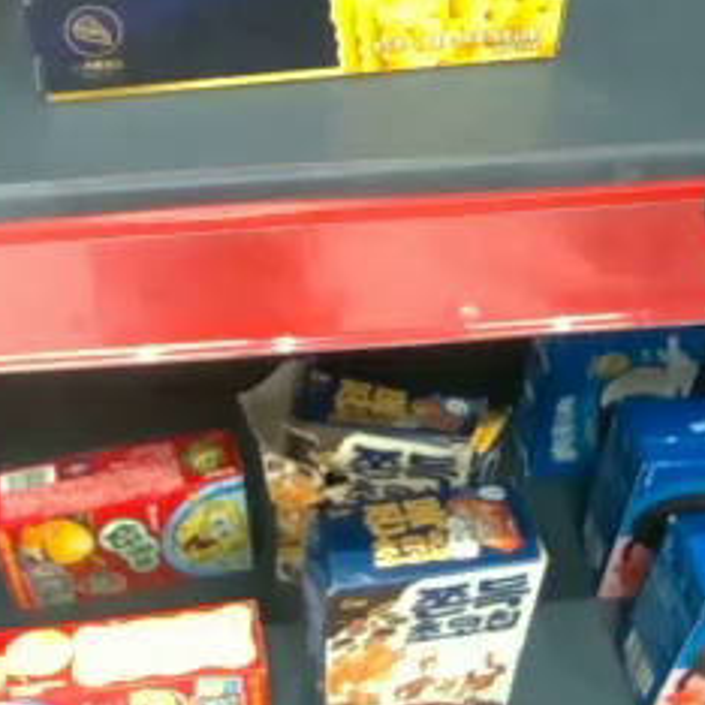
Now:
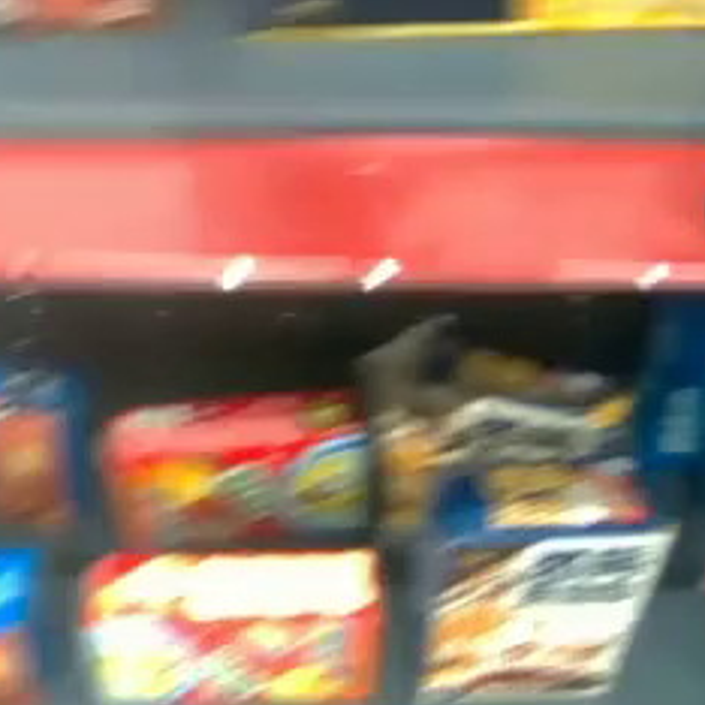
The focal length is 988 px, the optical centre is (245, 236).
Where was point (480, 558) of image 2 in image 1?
[364, 601]
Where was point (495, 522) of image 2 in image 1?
[377, 562]
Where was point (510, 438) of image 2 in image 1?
[388, 471]
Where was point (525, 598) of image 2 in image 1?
[413, 635]
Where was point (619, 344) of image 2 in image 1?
[492, 361]
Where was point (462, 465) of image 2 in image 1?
[344, 502]
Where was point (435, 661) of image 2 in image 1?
out of view
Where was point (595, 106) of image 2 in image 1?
[409, 157]
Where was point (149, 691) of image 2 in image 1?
out of view
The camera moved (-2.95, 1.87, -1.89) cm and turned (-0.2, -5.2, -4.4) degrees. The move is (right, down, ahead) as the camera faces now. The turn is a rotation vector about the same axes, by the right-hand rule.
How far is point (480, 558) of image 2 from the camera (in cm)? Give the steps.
In image 1: (364, 601)
Lens distortion: small
With the camera's turn undone = (364, 601) rotated by (0.2, 5.2, 4.4) degrees = (427, 614)
Shift in y = 614 - 558 = 56 px
Pixels from centre = 614 - 236 = 378 px
Depth = (focal length × move down - pixels from centre × move ahead) / shift = (988 × 1.87 - 378 × (-1.89)) / 56 = (1847.56 - (-714.42)) / 56 = 2561.98 / 56 = 45.7 cm
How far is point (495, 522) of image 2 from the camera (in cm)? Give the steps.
In image 1: (377, 562)
Lens distortion: small
With the camera's turn undone = (377, 562) rotated by (0.2, 5.2, 4.4) degrees = (443, 576)
Shift in y = 576 - 522 = 54 px
Pixels from centre = 576 - 236 = 340 px
Depth = (focal length × move down - pixels from centre × move ahead) / shift = (988 × 1.87 - 340 × (-1.89)) / 54 = (1847.56 - (-642.6)) / 54 = 2490.16 / 54 = 46.1 cm
